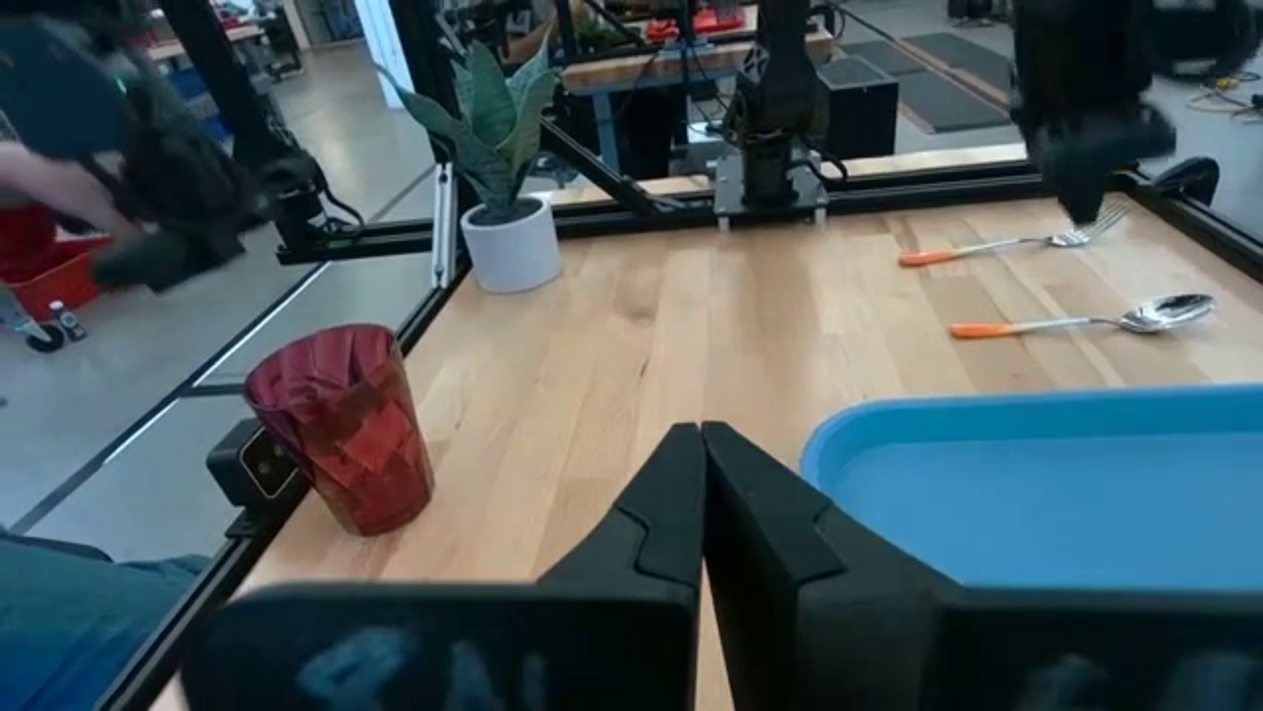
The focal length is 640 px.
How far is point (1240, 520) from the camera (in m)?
0.327
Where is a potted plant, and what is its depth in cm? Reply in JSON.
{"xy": [488, 137], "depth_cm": 63.5}
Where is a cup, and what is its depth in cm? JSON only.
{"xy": [344, 453], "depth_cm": 36.9}
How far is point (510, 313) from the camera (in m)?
0.645
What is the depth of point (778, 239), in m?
0.699
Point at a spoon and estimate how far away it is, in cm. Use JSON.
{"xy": [1155, 316], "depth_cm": 47.5}
